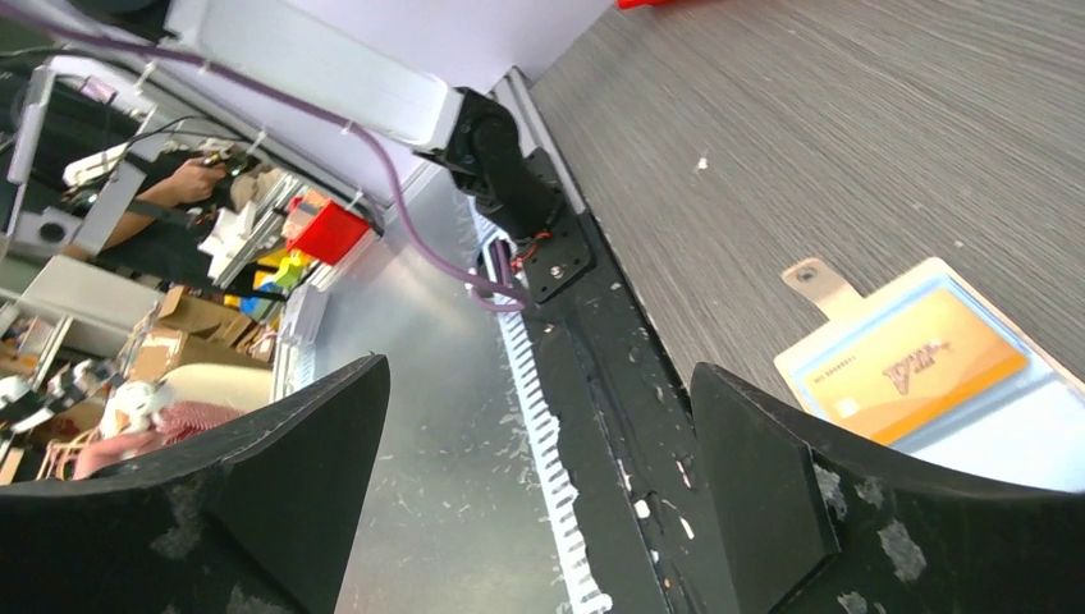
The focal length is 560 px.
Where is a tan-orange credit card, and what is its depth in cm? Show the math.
Pixel: (932, 357)
Endpoints: (883, 322), (942, 413)
Apparent size = sqrt((942 - 883)**2 + (413 - 322)**2) = 108 px
Physical size ~ 5.4 cm
Distance from the camera = focal length * physical size / apparent size = 560 * 5.4 / 108 = 28.0 cm
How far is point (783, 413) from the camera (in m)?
0.102
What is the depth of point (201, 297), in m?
3.340
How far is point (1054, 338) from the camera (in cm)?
25.2
